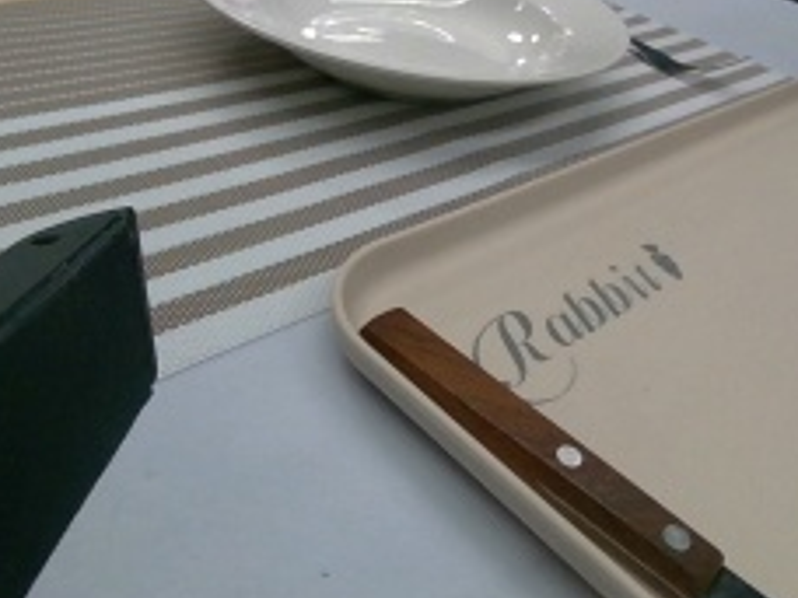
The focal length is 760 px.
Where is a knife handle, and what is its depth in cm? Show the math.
Location: (607, 505)
Edges: (368, 322), (708, 586)
Span in pixels = √((708 − 368)² + (586 − 322)²) = 430 px
Actual span ≈ 9.7 cm
Distance from the camera = focal length × actual span ÷ span in pixels = 760 × 9.7 ÷ 430 = 17.1 cm
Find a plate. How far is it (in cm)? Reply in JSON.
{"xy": [421, 19], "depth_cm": 42.8}
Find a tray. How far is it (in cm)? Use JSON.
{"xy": [747, 218], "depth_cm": 30.2}
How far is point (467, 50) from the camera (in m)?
0.407
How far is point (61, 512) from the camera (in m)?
0.073
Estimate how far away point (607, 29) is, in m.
0.380
